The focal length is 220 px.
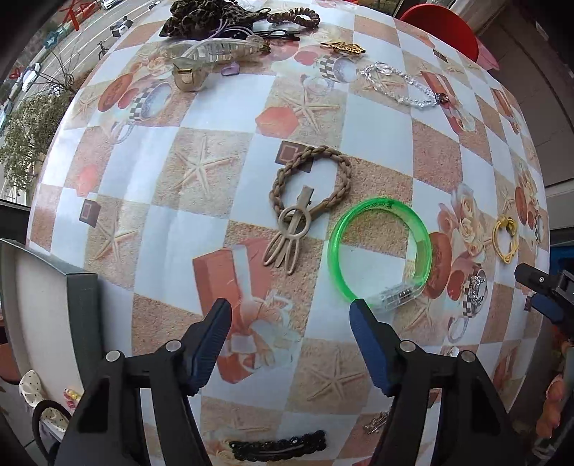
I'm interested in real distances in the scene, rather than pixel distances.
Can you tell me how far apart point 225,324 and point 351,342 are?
0.092 meters

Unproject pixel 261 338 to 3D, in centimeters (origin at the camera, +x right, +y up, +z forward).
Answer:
(-1.9, -6.4, 14.0)

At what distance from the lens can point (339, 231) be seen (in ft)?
0.443

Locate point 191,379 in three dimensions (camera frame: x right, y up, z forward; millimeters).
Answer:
(-34, -47, 61)

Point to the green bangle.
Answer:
[380, 247]

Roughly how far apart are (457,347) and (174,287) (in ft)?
0.823

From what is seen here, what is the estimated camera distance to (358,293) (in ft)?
0.480

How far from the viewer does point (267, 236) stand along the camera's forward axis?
0.473ft

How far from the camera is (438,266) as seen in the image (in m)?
0.152

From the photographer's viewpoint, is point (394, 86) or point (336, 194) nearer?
point (336, 194)

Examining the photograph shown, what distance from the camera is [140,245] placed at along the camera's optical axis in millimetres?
137

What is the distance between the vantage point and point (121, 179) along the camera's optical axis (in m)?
0.137

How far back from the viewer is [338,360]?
0.142 m

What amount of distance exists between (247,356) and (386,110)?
0.760 feet

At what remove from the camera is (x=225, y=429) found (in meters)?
0.132

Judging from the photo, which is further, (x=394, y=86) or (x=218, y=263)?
(x=394, y=86)

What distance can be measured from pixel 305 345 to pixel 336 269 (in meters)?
0.058
